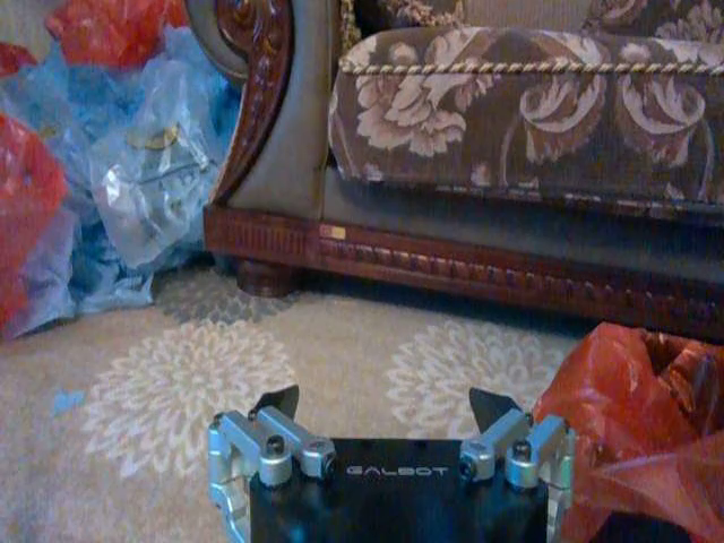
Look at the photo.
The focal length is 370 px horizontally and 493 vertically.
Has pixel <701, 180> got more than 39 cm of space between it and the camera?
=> yes
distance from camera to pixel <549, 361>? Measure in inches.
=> roughly 30.9 in
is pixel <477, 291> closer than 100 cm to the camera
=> yes
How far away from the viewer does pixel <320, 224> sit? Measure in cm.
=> roughly 80.0 cm
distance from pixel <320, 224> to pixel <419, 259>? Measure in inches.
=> roughly 8.7 in
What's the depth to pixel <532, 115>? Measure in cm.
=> roughly 62.3 cm
